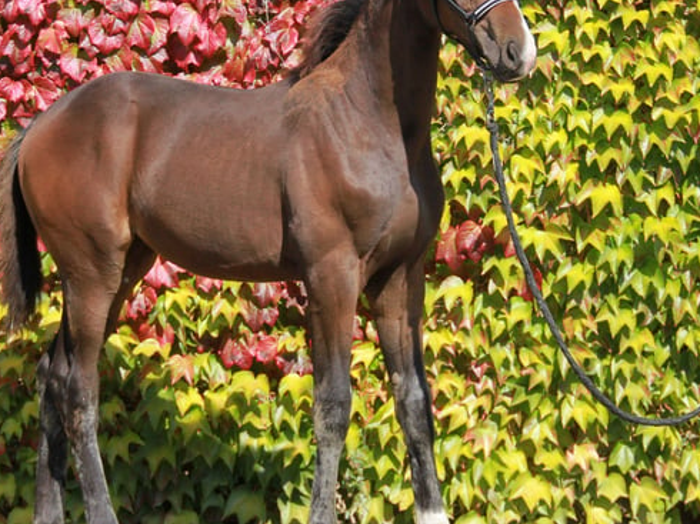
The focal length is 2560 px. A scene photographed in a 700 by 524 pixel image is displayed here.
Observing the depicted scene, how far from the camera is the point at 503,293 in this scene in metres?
11.6

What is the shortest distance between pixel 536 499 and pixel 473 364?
691mm

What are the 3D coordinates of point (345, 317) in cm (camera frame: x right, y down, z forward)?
(-2, 20, 939)

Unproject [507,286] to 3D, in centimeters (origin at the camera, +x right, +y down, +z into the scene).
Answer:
(72, 11, 1164)

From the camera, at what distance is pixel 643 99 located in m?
11.7

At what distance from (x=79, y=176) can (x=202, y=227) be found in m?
0.66

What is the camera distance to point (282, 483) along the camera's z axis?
465 inches

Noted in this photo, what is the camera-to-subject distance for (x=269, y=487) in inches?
469

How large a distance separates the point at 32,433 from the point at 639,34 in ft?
10.9

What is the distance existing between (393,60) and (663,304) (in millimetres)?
2503

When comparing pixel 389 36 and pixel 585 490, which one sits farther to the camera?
pixel 585 490

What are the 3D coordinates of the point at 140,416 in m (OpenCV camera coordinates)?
(-0.96, 0.71, 11.77)

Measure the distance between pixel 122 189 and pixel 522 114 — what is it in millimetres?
2120

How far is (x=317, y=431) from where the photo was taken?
9.57m

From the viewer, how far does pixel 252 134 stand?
32.9 ft

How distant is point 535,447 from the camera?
1167cm

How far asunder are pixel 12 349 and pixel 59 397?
125 cm

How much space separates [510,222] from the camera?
9.82 m

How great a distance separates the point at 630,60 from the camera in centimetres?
1162

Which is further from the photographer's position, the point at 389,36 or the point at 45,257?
the point at 45,257
